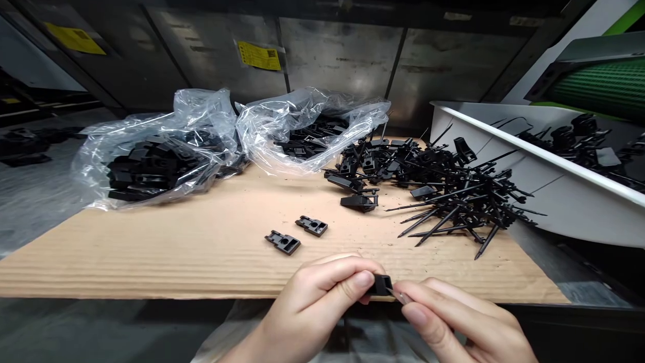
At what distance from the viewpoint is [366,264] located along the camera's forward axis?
12.0cm

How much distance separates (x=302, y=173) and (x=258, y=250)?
13.6 centimetres

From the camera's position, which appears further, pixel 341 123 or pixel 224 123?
pixel 341 123

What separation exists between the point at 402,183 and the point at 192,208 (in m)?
0.31

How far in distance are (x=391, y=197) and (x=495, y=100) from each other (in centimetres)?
50.4

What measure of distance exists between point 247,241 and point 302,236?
0.06 metres

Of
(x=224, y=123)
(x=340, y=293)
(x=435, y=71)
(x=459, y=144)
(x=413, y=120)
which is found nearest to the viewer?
(x=340, y=293)

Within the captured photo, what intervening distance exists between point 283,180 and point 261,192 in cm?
4.6

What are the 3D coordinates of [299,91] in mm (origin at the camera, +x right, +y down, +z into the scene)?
(-44, -233, 327)

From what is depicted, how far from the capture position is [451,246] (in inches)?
7.13

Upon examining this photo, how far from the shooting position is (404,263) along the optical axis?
0.17m

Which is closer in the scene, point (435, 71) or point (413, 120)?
point (435, 71)

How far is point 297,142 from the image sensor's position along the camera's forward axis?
369mm

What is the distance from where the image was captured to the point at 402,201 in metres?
0.24

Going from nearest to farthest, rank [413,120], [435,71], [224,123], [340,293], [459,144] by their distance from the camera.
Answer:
[340,293] < [459,144] < [224,123] < [435,71] < [413,120]

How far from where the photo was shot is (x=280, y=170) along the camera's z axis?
0.813 ft

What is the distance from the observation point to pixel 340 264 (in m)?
0.12

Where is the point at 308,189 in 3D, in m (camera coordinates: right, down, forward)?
(-0.022, 0.018, 0.270)

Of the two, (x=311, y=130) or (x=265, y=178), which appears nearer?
(x=265, y=178)

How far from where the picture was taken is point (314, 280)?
11.3 centimetres

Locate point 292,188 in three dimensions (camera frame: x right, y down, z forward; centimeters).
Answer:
(-4.7, 1.4, 27.3)

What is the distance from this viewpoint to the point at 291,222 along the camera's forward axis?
8.61 inches

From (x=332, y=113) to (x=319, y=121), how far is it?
51 mm
